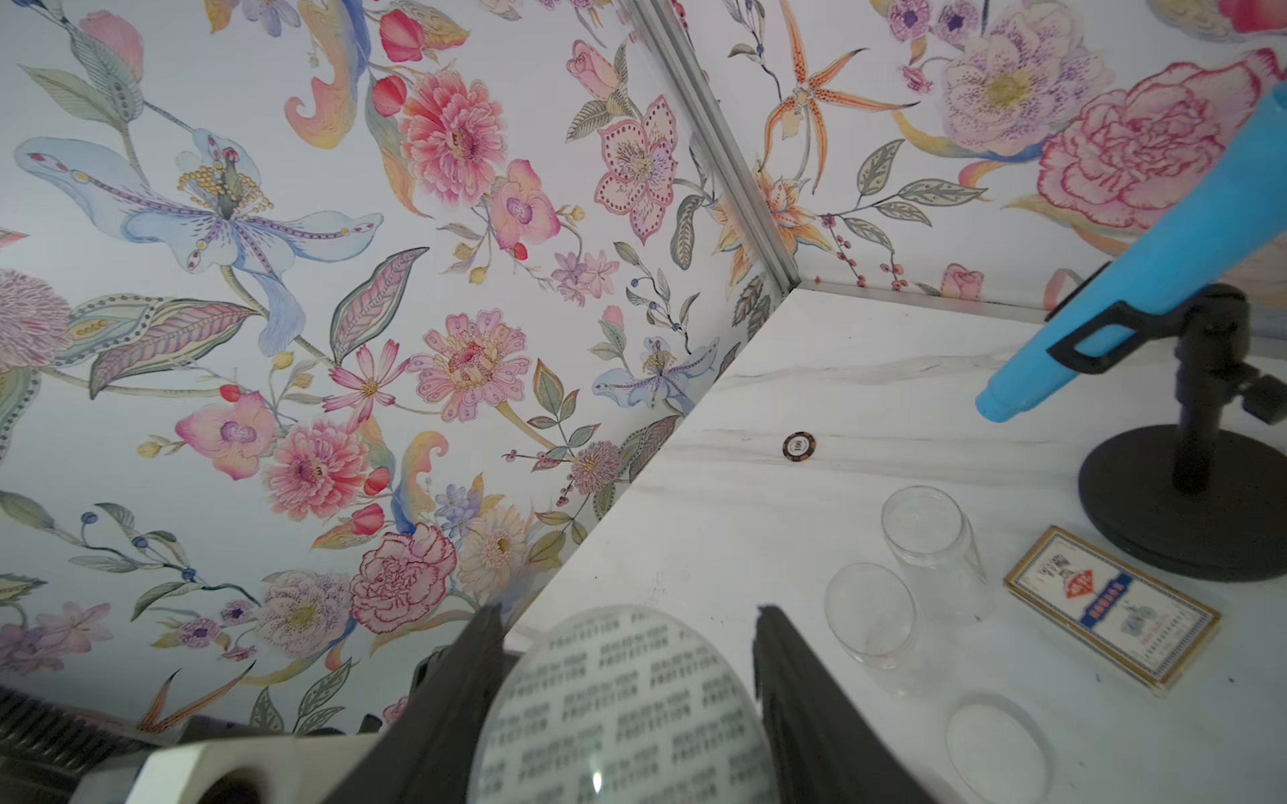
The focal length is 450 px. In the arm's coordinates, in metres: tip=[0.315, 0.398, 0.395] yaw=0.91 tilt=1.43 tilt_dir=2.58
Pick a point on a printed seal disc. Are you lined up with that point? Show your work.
Printed seal disc: at (620, 702)
Spot straight below the gripper: (631, 641)
Error right in the picture ~ 0.003 m
Error up in the picture ~ -0.014 m
Picture right, in the arm's axes = (cos(yaw), sin(yaw)) = (cos(0.91), sin(0.91)) = (0.614, 0.790)
Picture up, in the arm's axes = (-sin(yaw), cos(yaw)) = (-0.790, 0.614)
Move = error right * picture right + error up * picture up = 0.003 * (0.614, 0.790) + (-0.014) * (-0.790, 0.614) = (0.013, -0.006) m
New position = tip + move = (0.315, 0.398) + (0.013, -0.006) = (0.328, 0.392) m
Distance to move = sqrt(0.013**2 + (-0.006)**2) = 0.014 m
Lined up (within 0.02 m)? 0.014 < 0.02, so yes
